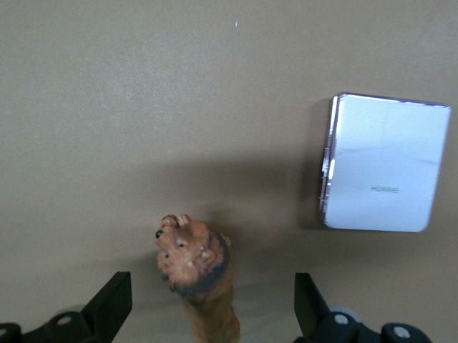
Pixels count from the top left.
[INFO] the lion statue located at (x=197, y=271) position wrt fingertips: left 0.4 centimetres; up 2.3 centimetres; back 4.0 centimetres
